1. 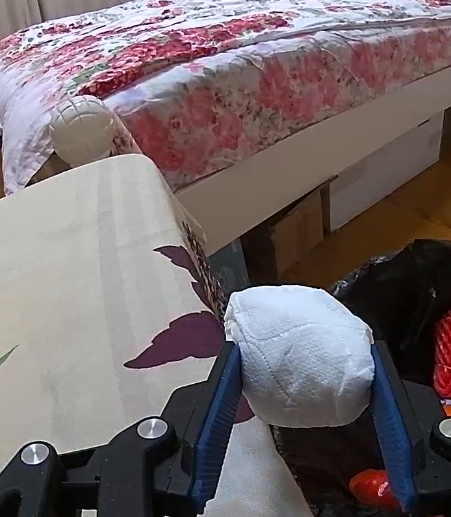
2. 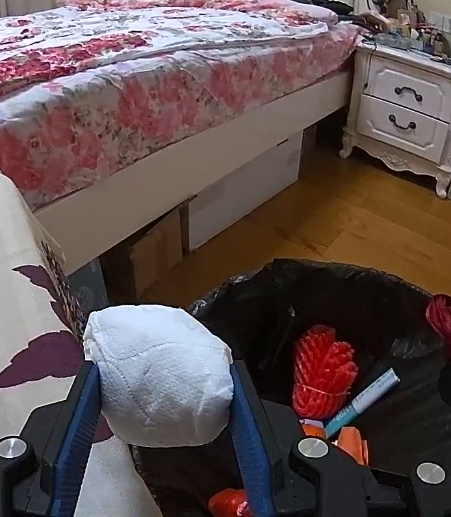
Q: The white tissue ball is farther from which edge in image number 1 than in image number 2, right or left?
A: left
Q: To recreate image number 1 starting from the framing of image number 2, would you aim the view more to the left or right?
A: left
